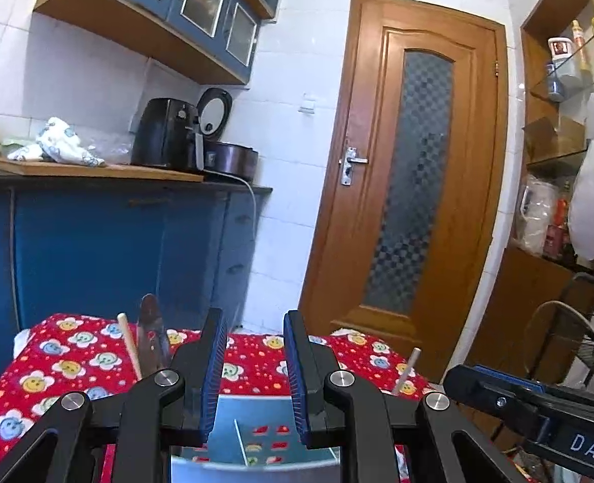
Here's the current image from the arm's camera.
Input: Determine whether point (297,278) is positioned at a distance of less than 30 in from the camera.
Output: No.
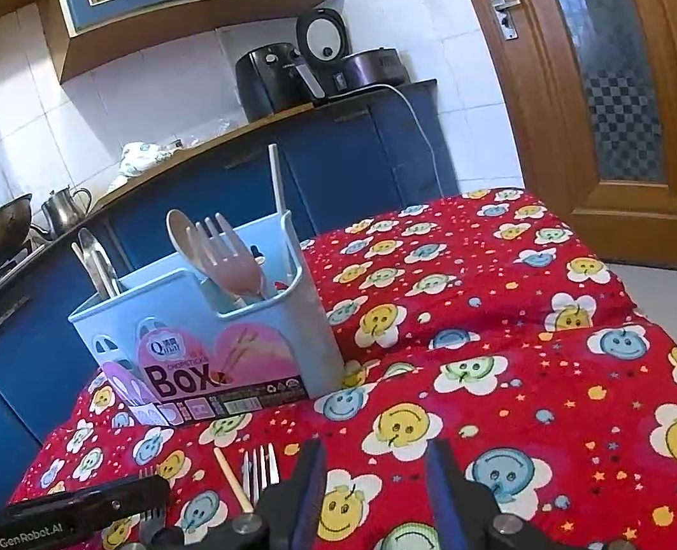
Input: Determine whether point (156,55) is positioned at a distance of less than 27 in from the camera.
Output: No.
